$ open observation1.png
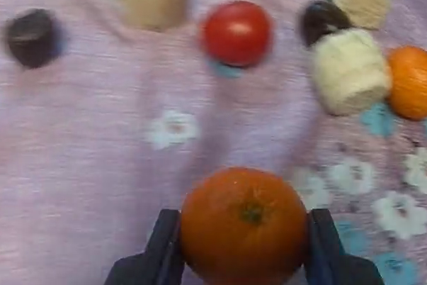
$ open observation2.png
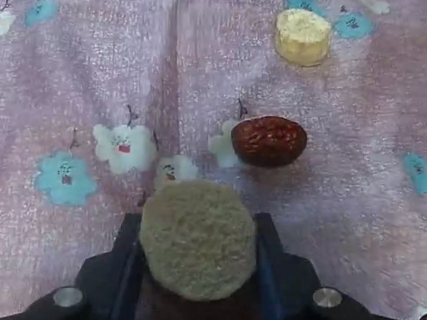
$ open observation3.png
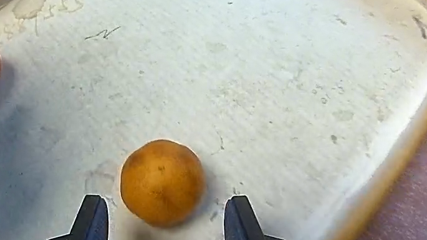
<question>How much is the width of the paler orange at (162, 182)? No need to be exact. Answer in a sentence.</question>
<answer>It's about 3 cm across.</answer>
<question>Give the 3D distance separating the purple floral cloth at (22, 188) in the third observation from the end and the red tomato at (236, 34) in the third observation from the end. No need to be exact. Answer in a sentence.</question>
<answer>It comes to 11 cm.</answer>
